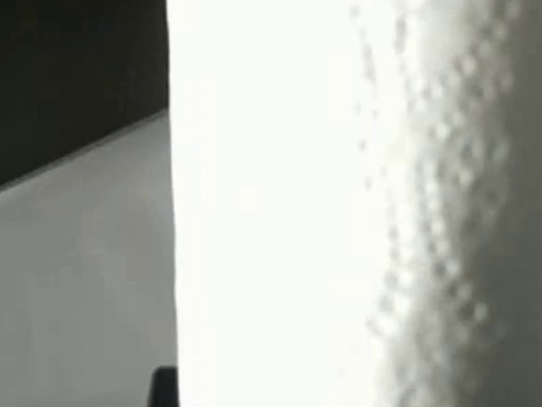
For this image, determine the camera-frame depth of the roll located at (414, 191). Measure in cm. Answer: 11.6 cm
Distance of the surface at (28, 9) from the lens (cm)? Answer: 59.9 cm
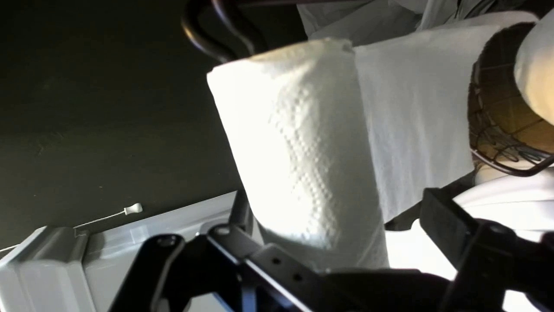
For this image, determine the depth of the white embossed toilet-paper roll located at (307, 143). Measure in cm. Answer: 11.3 cm
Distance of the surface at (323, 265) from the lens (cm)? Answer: 12.6 cm
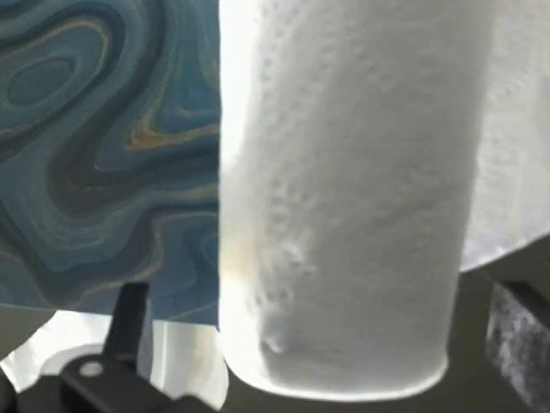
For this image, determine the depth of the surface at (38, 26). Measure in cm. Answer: 17.9 cm
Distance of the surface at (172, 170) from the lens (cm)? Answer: 18.1 cm
